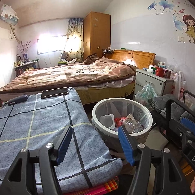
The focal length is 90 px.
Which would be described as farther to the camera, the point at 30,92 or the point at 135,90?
the point at 135,90

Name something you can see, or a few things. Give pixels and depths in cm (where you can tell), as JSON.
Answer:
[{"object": "bed", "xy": [72, 75], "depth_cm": 109.8}, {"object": "dark case", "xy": [17, 99], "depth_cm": 37.9}, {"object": "clear plastic bottle", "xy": [130, 124]}, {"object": "blue checked cloth", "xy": [28, 120], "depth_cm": 28.3}, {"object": "phone", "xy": [55, 92], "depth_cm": 48.0}, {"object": "white plastic tub", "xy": [107, 120], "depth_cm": 37.8}]

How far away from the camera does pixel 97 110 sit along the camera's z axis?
0.38 metres

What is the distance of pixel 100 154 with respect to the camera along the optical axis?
193 mm

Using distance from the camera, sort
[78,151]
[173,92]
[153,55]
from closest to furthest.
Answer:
[78,151] → [173,92] → [153,55]

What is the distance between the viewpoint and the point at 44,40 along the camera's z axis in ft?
6.85

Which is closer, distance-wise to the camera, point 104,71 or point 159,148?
point 159,148

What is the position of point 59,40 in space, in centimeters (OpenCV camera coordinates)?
(-115.2, -179.0, 226.3)

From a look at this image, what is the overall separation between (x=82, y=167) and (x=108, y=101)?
1.039 feet

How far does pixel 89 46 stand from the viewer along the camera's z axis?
82.11 inches

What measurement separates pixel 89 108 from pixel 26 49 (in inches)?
107.46

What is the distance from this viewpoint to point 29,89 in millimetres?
664

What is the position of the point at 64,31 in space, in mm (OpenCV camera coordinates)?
(-974, -2046, 2196)

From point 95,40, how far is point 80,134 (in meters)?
2.33

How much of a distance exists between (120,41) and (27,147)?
7.424 feet

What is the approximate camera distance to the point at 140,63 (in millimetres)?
1290

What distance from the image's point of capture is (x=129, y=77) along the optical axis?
105.4 cm

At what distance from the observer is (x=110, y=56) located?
2.08 metres
